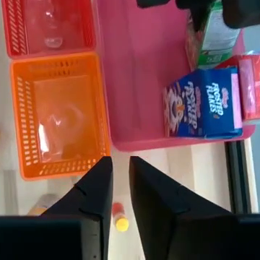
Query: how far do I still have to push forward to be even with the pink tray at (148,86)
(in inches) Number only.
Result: 10
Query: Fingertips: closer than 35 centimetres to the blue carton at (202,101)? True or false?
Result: true
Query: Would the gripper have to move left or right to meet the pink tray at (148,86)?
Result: right
